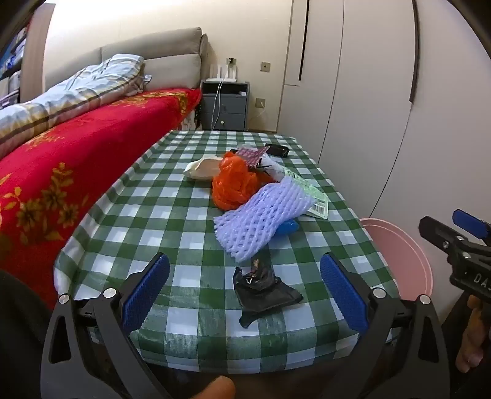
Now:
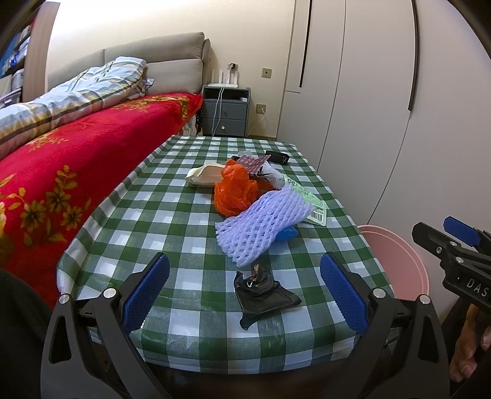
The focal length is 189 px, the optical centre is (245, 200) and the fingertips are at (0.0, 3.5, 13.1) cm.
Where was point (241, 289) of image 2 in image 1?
[240, 286]
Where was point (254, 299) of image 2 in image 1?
[254, 296]
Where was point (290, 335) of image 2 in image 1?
[291, 334]
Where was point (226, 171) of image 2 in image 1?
[224, 164]
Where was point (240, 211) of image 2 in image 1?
[239, 205]
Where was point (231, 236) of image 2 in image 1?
[229, 230]
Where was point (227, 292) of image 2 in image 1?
[226, 289]
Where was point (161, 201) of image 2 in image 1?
[159, 196]
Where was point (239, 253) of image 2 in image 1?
[238, 248]
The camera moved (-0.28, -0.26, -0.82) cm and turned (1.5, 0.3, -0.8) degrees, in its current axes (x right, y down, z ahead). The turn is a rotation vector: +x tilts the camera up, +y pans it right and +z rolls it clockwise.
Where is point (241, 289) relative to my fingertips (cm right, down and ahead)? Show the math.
Same point in image 1: (240, 286)
Lens distortion: small
With the camera's turn undone = (240, 286) rotated by (-1.5, -0.3, 0.8) degrees = (238, 292)
Disparity in x = 238 − 241 = -3 px, too small to triangulate
Depth by eye ≈ 18.6 cm
Right of the camera ≈ -0.5 cm
Down from the camera ≈ 9.5 cm
From the fingertips = (right, down, depth) − fingertips = (-0.5, 9.5, 18.6) − (0.0, 3.5, 13.1) = (-0.5, 6.0, 5.5) cm
Would closing now pinch that exact spot? no
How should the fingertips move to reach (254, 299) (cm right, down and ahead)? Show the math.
Same point in image 1: (254, 296)
Lens distortion: too large to triangulate
Depth by eye ≈ 18.1 cm
Right of the camera ≈ 0.9 cm
Down from the camera ≈ 10.5 cm
From the fingertips = (right, down, depth) − fingertips = (0.9, 10.5, 18.1) − (0.0, 3.5, 13.1) = (0.9, 7.0, 5.0) cm
Would closing now pinch that exact spot? no
